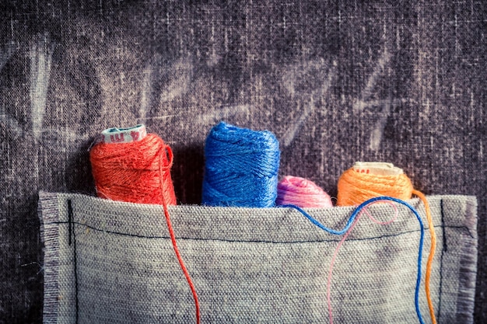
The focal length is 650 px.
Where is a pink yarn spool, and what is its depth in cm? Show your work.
Position in the image: (302, 193)
Edge pixels: (277, 187), (332, 203)
Apparent span = √((332 - 277)² + (203 - 187)²) = 57 px
Actual span ≈ 1.7 cm
Distance from the camera = focal length × actual span / apparent span = 650 × 1.7 / 57 = 19.4 cm
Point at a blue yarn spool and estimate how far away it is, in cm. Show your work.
Position in the image: (240, 167)
Edge pixels: (238, 127), (243, 206)
Apparent span = √((243 - 238)² + (206 - 127)²) = 79 px
Actual span ≈ 2.3 cm
Distance from the camera = focal length × actual span / apparent span = 650 × 2.3 / 79 = 18.9 cm
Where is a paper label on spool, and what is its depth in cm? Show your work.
Position in the image: (377, 168)
Edge pixels: (353, 166), (403, 172)
Apparent span = √((403 - 353)² + (172 - 166)²) = 50 px
Actual span ≈ 1.5 cm
Distance from the camera = focal length × actual span / apparent span = 650 × 1.5 / 50 = 19.5 cm
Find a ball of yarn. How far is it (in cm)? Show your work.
Position in the image: (134, 171)
Edge pixels: (91, 164), (170, 177)
Apparent span = √((170 - 91)² + (177 - 164)²) = 80 px
Actual span ≈ 2.3 cm
Distance from the camera = focal length × actual span / apparent span = 650 × 2.3 / 80 = 18.7 cm
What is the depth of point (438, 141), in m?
0.21
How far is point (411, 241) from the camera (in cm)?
19.4
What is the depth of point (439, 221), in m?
0.20
